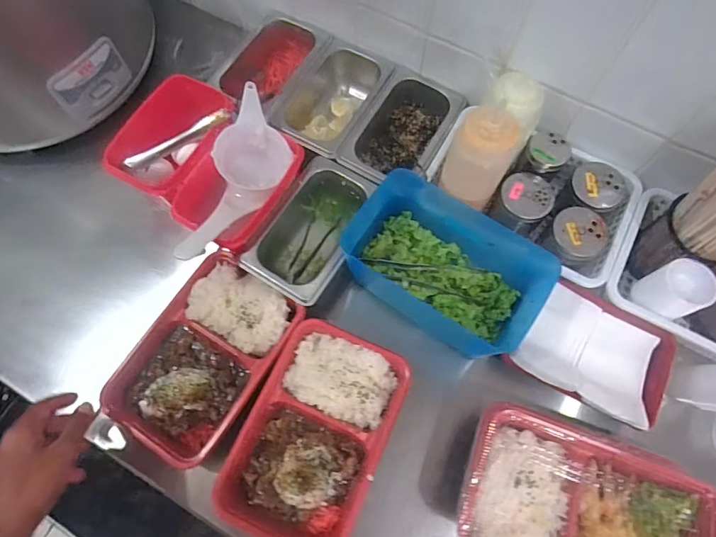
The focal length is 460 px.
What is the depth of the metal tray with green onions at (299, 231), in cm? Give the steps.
Edges: (353, 172), (273, 287)
Physical span ~ 17.7 cm
Span in pixels = sqrt((353 - 273)**2 + (287 - 172)**2) = 140 px
Depth = focal length * physical span / span in pixels = 460 * 17.7 / 140 = 58.2 cm
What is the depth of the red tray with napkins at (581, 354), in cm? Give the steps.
Edges: (532, 324), (664, 395)
Physical span ~ 16.9 cm
Span in pixels = sqrt((664 - 532)**2 + (395 - 324)**2) = 150 px
Depth = focal length * physical span / span in pixels = 460 * 16.9 / 150 = 51.8 cm
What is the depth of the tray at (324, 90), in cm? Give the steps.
Edges: (360, 50), (297, 141)
Physical span ~ 15.4 cm
Span in pixels = sqrt((360 - 297)**2 + (141 - 50)**2) = 111 px
Depth = focal length * physical span / span in pixels = 460 * 15.4 / 111 = 63.8 cm
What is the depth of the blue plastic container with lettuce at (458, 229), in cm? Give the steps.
Edges: (355, 214), (534, 321)
Physical span ~ 24.4 cm
Span in pixels = sqrt((534 - 355)**2 + (321 - 214)**2) = 209 px
Depth = focal length * physical span / span in pixels = 460 * 24.4 / 209 = 53.7 cm
